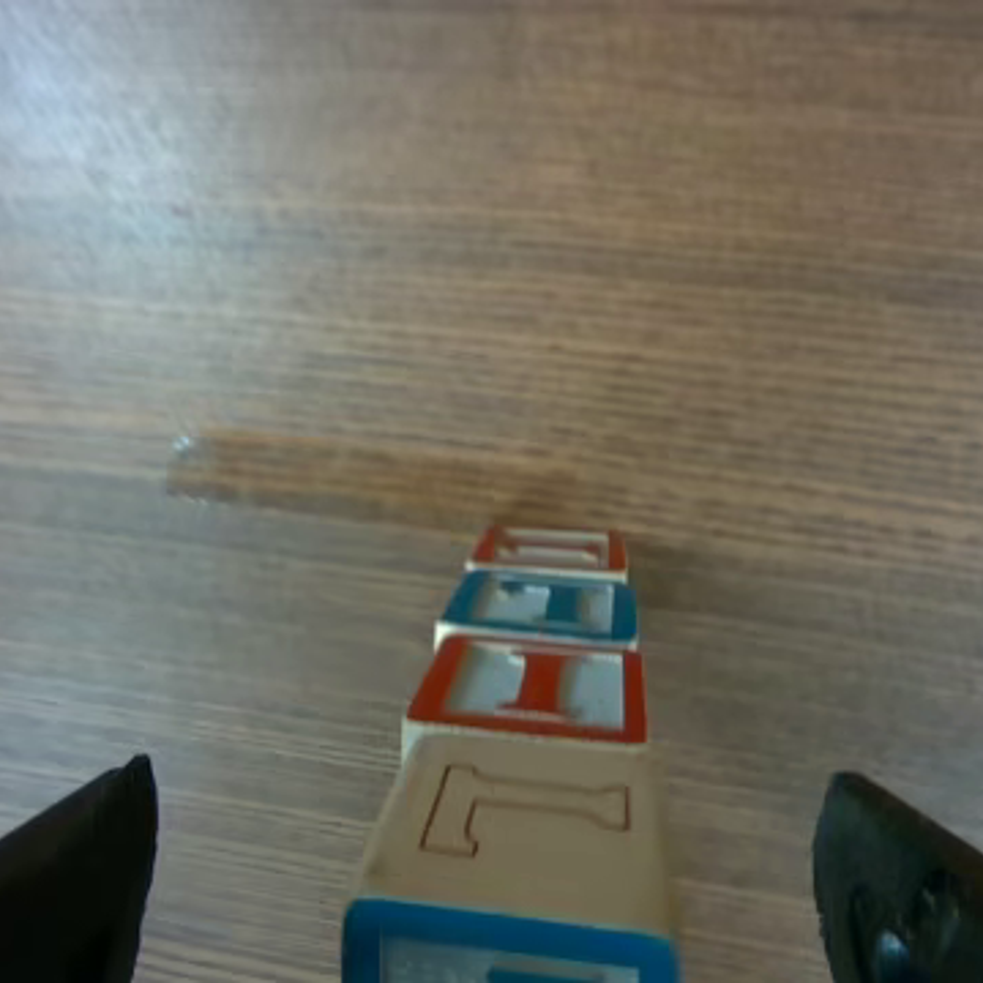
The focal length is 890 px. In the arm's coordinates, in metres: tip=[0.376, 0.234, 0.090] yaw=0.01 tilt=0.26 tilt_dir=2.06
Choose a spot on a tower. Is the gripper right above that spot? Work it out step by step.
Tower: at (522, 716)
Going straight down, the gripper lands at: (483, 814)
Gap right in the picture ≈ 0.002 m
Gap up in the picture ≈ 0.004 m
Picture right, in the arm's axes = (cos(yaw), sin(yaw)) = (cos(0.01), sin(0.01)) = (1.000, 0.010)
Picture up, in the arm's axes = (-sin(yaw), cos(yaw)) = (-0.010, 1.000)
Move = gap right * picture right + gap up * picture up = 0.002 * (1.000, 0.010) + 0.004 * (-0.010, 1.000) = (0.002, 0.004) m
New position = tip + move = (0.376, 0.234) + (0.002, 0.004) = (0.378, 0.238) m
Length of the move = sqrt(0.002^2 + 0.004^2) = 0.004 m
Lined up (within 0.02 m)? 0.004 < 0.02, so yes
